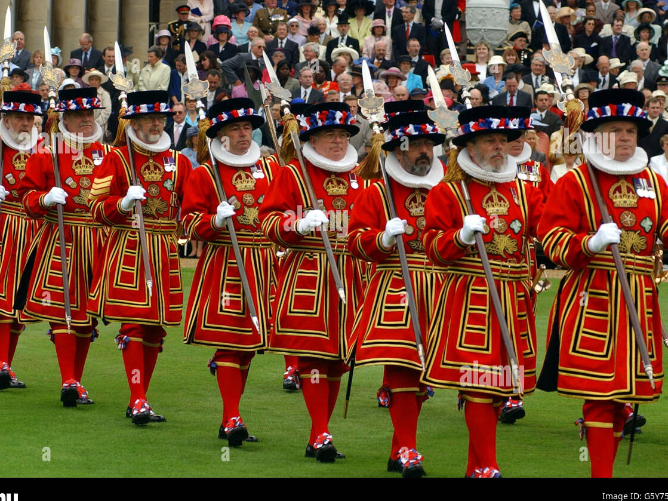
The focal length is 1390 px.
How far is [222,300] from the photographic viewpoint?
883 centimetres

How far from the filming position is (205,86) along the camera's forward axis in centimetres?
970

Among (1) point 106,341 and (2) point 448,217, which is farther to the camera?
(1) point 106,341

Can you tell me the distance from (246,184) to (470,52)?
50.4 ft

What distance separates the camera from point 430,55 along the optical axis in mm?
20894

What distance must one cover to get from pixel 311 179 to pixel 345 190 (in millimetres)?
224

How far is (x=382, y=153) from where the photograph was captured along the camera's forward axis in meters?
8.10

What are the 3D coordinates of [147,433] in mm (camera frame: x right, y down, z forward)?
(-1208, 1184, 8978)

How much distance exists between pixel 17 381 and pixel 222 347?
8.50 feet

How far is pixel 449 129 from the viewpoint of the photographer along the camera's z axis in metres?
7.87

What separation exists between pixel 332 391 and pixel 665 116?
11.4 meters

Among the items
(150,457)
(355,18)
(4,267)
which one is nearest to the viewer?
(150,457)

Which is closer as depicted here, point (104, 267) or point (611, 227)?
point (611, 227)

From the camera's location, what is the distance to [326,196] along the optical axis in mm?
8516

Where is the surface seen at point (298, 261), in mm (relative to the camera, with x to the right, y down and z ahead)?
(-215, 66, 8498)

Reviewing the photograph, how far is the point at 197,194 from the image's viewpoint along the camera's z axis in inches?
353

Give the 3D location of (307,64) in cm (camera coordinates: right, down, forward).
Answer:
(-38, -261, 1953)

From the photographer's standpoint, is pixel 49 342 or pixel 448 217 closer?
pixel 448 217

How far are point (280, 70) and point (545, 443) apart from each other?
35.8ft

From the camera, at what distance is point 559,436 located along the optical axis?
30.2 feet

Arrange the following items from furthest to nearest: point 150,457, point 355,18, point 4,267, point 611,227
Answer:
point 355,18 → point 4,267 → point 150,457 → point 611,227

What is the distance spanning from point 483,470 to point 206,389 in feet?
13.3

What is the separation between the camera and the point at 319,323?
8.34m
